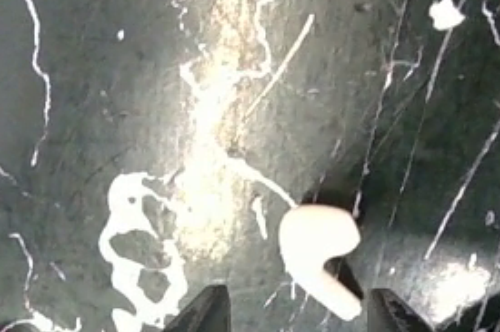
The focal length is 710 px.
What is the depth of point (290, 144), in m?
0.167
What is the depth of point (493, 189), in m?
0.159
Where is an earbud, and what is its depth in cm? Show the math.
Pixel: (317, 233)
Endpoints: (318, 205), (320, 301)
Apparent size = sqrt((320 - 318)^2 + (301 - 205)^2) = 96 px
True size: about 2.4 cm
Distance = focal length * true size / apparent size = 710 * 2.4 / 96 = 17.8 cm
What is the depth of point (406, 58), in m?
0.154
